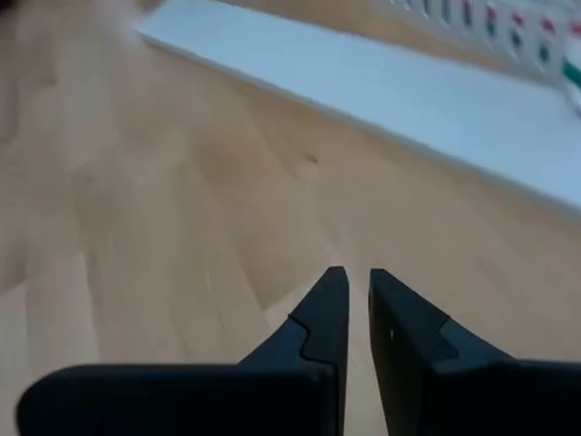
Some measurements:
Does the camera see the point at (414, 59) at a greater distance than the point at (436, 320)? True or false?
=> True.
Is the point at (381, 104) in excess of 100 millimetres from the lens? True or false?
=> True.
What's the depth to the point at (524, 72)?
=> 187 millimetres, roughly.
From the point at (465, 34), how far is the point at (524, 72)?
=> Just about 43 millimetres.
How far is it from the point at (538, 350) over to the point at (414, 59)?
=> 162 millimetres
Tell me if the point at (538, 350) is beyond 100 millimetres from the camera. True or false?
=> True.
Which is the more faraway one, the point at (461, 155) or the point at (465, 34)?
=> The point at (465, 34) sits farther back.
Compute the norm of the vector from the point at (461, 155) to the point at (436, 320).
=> Roughly 124 millimetres.
